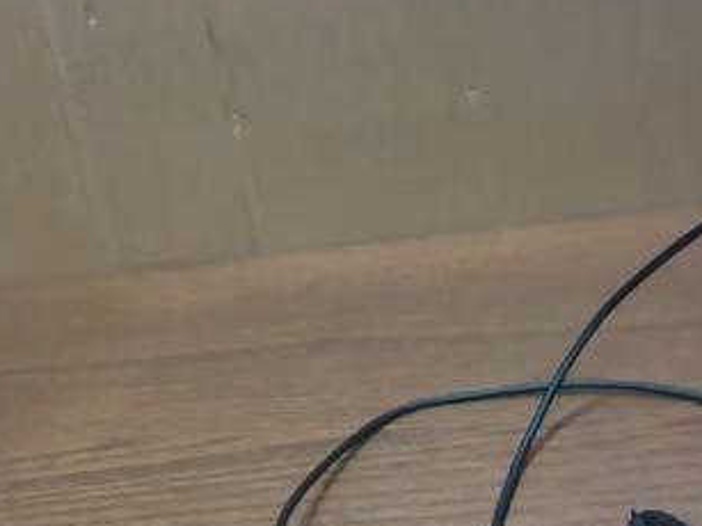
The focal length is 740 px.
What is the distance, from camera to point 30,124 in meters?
0.624

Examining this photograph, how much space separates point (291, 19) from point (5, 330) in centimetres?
34.7

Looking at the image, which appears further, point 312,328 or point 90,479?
point 312,328

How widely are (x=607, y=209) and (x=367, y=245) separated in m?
0.190

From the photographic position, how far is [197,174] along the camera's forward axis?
630 millimetres

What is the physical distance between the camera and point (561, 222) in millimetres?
614

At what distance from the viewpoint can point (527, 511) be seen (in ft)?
1.135

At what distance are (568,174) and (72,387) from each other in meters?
0.407

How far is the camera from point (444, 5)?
558 mm

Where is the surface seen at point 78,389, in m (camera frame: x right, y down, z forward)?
(-0.189, 0.088, 0.495)

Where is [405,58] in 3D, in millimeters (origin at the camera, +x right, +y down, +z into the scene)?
(40, -156, 576)

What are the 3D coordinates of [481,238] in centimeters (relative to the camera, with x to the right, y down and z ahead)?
(10.2, -1.9, 61.0)

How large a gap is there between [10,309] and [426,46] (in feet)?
1.376

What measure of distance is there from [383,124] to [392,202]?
0.066m

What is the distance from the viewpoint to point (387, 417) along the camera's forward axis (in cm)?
41.6

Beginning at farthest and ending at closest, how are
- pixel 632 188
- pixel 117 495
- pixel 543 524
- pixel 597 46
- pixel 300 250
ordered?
pixel 300 250 > pixel 632 188 > pixel 597 46 > pixel 117 495 > pixel 543 524

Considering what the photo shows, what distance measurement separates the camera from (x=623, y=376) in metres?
0.425

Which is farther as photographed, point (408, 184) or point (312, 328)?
point (408, 184)

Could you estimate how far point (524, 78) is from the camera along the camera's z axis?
1.886 ft

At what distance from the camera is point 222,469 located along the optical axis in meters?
0.399

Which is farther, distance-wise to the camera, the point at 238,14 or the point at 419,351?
the point at 238,14

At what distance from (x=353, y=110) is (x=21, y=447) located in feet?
1.148

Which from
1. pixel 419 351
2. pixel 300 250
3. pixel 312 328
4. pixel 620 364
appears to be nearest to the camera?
pixel 620 364
